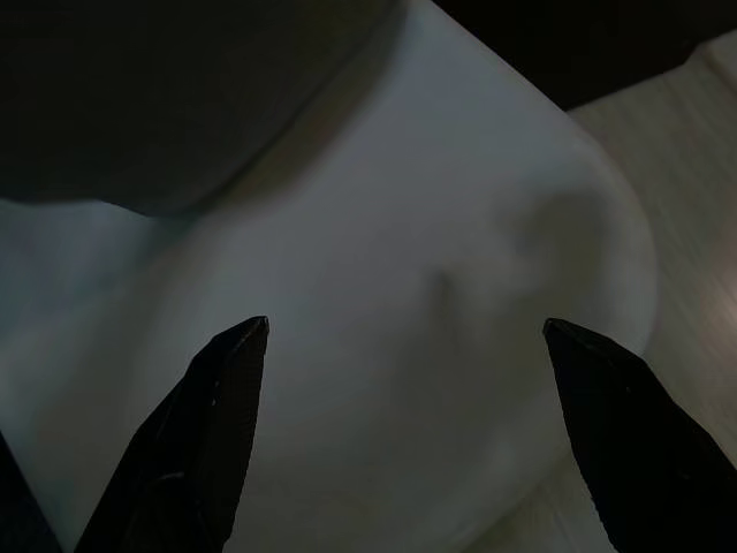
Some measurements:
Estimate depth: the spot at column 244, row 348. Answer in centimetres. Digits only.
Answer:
9.9
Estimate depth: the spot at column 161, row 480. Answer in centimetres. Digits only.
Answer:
6.7
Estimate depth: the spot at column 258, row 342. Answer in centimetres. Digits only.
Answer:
11.1
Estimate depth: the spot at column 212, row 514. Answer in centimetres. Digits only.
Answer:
7.5
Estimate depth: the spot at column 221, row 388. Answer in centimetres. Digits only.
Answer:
8.3
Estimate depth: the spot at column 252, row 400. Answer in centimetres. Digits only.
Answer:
10.0
